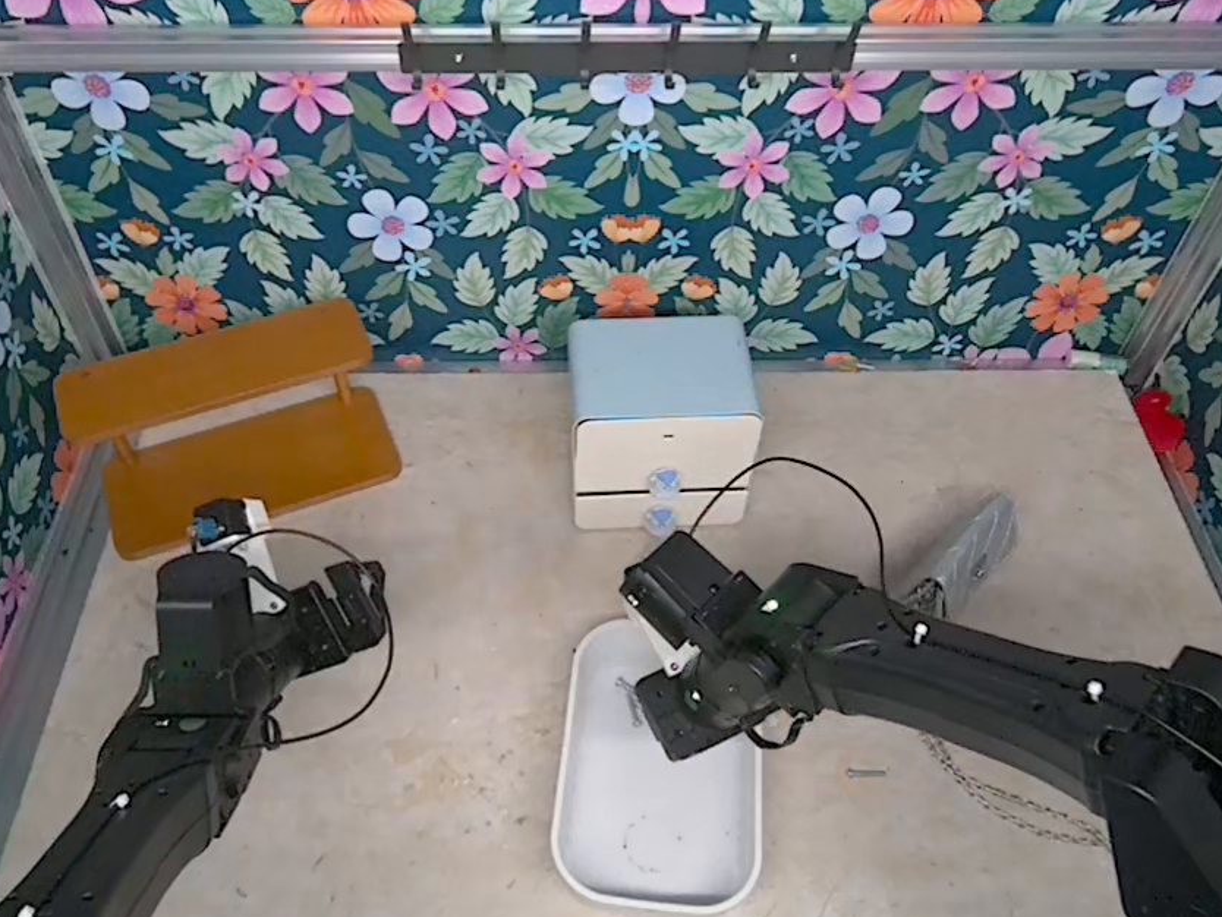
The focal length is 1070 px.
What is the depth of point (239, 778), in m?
0.66
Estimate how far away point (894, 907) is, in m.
0.85
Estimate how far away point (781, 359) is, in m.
1.25
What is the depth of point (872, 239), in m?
1.14
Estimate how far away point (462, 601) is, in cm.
103.6
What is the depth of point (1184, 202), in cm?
109.5
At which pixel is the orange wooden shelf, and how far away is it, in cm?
(345, 443), 116.1 cm
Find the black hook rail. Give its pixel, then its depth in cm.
(497, 54), 93.3 cm
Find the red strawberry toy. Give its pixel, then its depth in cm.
(1164, 428), 119.5 cm
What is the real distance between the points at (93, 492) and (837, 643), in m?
0.85
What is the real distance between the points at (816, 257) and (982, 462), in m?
0.28
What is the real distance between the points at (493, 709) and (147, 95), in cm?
65.4
